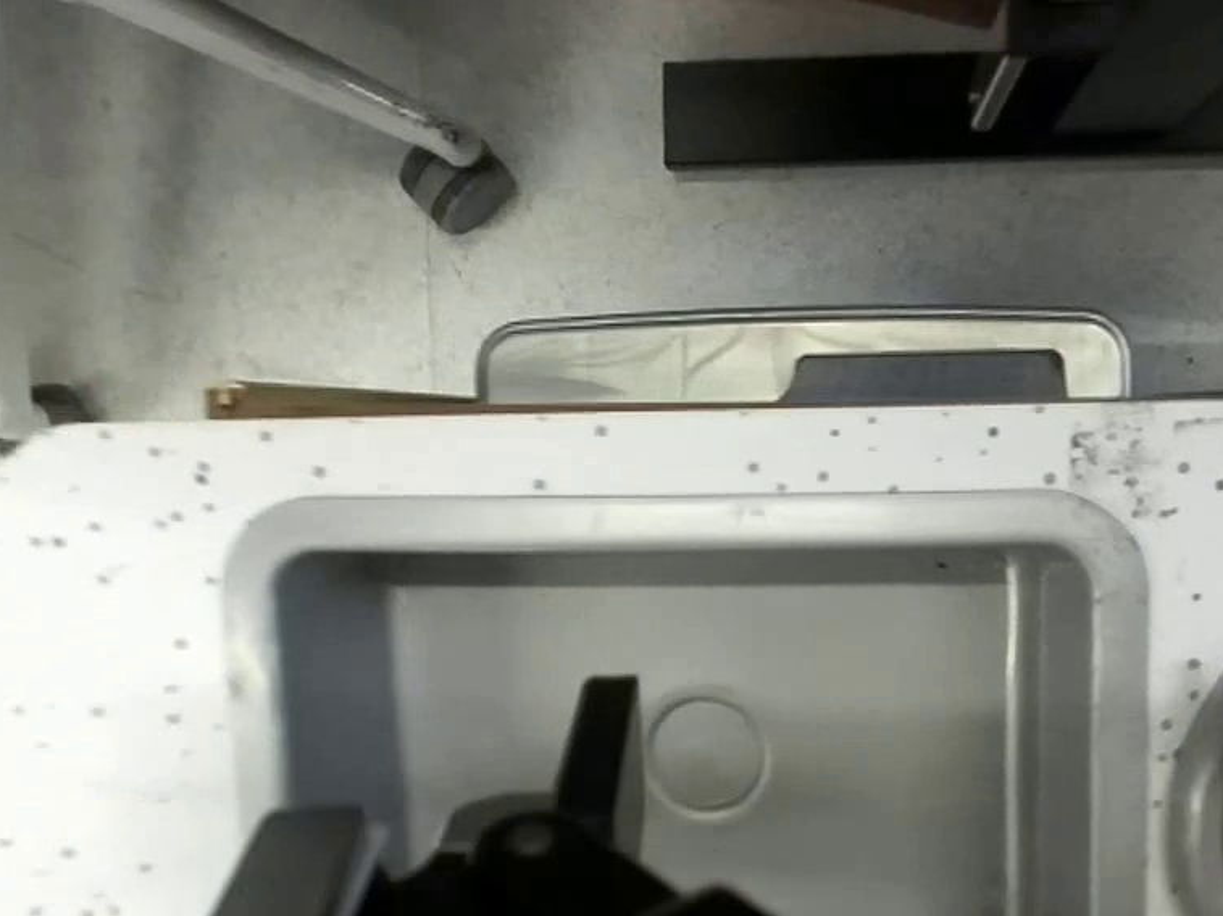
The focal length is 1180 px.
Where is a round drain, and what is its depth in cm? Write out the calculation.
Pixel: (704, 755)
Opposite edges: (707, 692), (707, 816)
Apparent span = 816 - 692 = 124 px
Actual span ≈ 4.3 cm
Distance from the camera = focal length · actual span / apparent span = 1180 · 4.3 / 124 = 40.9 cm
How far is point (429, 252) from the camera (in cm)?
85.2
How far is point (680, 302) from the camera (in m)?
0.84
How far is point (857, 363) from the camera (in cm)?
43.4
